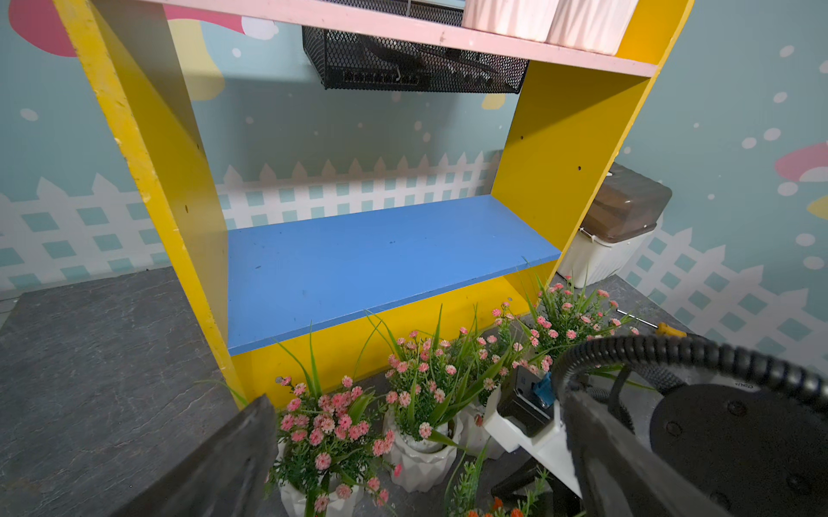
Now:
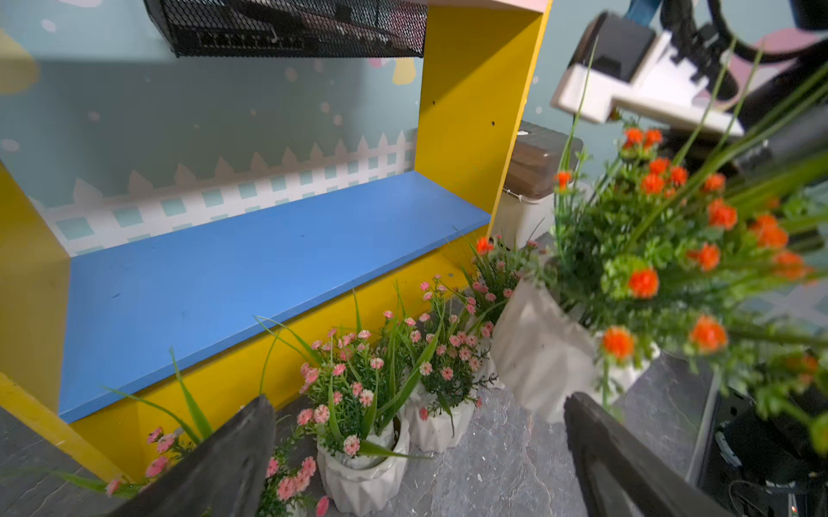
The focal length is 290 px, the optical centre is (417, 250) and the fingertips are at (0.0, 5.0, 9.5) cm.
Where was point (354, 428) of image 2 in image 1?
[424, 417]
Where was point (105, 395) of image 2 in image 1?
[254, 342]
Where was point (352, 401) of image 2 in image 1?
[427, 395]
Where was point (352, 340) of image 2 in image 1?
[432, 345]
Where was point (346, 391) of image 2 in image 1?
[424, 386]
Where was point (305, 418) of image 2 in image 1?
[392, 399]
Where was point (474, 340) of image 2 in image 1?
[534, 370]
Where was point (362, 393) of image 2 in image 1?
[436, 390]
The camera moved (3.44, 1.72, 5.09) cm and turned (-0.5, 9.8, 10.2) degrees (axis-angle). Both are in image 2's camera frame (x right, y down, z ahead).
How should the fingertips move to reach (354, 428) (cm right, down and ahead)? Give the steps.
Same point in image 1: (424, 417)
Lens distortion: small
With the camera's turn undone = (424, 417) rotated by (0.5, -9.8, -10.2) degrees = (404, 414)
Disparity in x = 404 - 354 = 50 px
Pixels from centre = 404 - 417 = -13 px
Depth = (focal length · move right - pixels from centre · move ahead) / disparity = (290 · 3.44 - (-13) · 5.09) / 50 = (997.6 - (-66.17)) / 50 = 1063.77 / 50 = 21.3 cm
Right of the camera ≈ -4.7 cm
Down from the camera ≈ 12.3 cm
Offset = (right, down, depth) - fingertips = (-4.7, 12.3, 21.3) - (0.0, 5.0, 9.5) = (-4.7, 7.3, 11.8) cm
Between the fingers? no
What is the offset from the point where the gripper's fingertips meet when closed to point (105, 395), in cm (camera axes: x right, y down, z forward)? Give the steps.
Same point in image 1: (254, 342)
Lens distortion: small
With the camera's turn undone = (254, 342) rotated by (0.5, -9.8, -10.2) degrees = (204, 385)
Disparity in x = 204 - 105 = 99 px
Pixels from centre = 204 - 417 = -213 px
Depth = (focal length · move right - pixels from centre · move ahead) / disparity = (290 · 3.44 - (-213) · 5.09) / 99 = (997.6 - (-1084.17)) / 99 = 2081.77 / 99 = 21.0 cm
Right of the camera ≈ -22.7 cm
Down from the camera ≈ 9.9 cm
Offset = (right, down, depth) - fingertips = (-22.7, 9.9, 21.0) - (0.0, 5.0, 9.5) = (-22.7, 4.9, 11.5) cm
Between the fingers? no
